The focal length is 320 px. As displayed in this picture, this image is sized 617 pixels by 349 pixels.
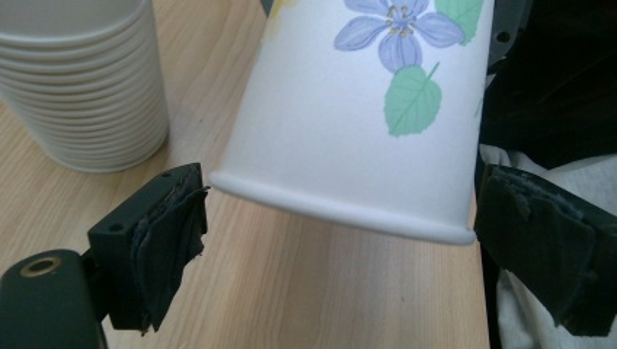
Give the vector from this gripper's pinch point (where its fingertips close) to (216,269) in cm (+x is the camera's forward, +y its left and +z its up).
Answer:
(6.3, 6.1, -4.6)

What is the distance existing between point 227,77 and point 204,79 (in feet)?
0.057

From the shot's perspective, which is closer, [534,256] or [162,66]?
[534,256]

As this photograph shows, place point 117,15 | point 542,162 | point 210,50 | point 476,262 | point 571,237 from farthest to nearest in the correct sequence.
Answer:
point 542,162, point 210,50, point 476,262, point 117,15, point 571,237

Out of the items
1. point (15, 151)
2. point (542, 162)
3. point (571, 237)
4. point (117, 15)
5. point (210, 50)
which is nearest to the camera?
point (571, 237)

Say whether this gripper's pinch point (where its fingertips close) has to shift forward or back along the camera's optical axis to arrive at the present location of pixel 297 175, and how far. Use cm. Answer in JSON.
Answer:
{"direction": "back", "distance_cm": 4.8}

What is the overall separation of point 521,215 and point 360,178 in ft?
0.128

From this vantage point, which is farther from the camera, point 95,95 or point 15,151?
point 15,151

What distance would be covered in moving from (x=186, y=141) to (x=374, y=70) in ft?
0.581

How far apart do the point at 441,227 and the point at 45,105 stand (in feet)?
0.519

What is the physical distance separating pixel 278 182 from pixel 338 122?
1.8 cm

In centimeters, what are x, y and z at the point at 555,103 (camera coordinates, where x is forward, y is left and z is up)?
(28.9, -22.8, 6.5)

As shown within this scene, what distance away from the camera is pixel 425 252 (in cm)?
22.1

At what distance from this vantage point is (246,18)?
11.04 inches

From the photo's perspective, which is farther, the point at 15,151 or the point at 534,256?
the point at 15,151

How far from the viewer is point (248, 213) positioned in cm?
19.7

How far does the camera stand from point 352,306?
0.189m

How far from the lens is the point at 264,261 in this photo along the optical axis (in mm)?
186

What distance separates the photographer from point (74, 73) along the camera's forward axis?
4.78 inches

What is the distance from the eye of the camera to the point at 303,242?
19.9cm

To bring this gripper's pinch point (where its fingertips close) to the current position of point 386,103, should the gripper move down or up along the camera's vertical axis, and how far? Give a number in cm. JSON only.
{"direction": "up", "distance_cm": 2.0}

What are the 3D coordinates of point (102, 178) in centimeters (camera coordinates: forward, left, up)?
(18.2, 11.9, -0.2)

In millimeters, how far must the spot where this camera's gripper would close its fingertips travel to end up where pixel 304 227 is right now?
95

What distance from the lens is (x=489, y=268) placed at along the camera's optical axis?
23.5cm

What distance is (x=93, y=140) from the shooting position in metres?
0.157

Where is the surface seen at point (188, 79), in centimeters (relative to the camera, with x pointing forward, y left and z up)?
(23.2, 8.8, 7.0)
